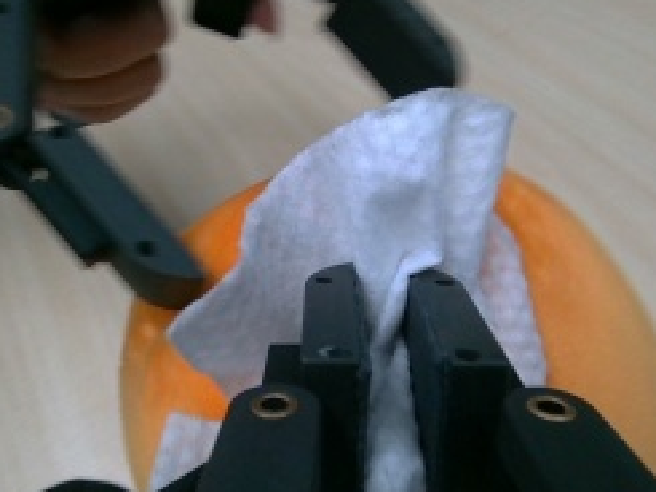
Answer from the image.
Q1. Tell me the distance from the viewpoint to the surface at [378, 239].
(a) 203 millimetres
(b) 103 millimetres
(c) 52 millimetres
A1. b

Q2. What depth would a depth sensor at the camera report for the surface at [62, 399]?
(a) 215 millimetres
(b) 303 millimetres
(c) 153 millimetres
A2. a

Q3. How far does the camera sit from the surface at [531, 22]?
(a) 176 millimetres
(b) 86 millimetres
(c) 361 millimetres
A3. c

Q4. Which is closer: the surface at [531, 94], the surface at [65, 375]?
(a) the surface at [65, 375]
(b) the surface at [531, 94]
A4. a

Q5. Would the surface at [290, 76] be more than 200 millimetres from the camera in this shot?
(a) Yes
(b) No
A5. a

